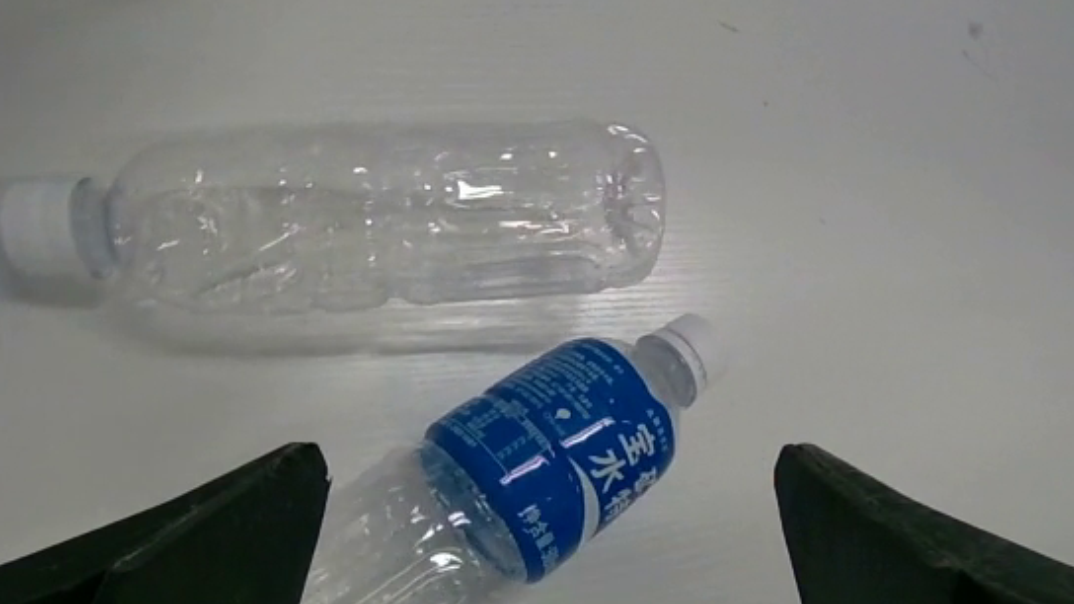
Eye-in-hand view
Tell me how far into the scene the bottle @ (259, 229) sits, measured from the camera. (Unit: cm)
Around 28.3 centimeters.
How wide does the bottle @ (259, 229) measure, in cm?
Around 8.3 centimeters.
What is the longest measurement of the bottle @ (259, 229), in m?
Around 0.244 meters.
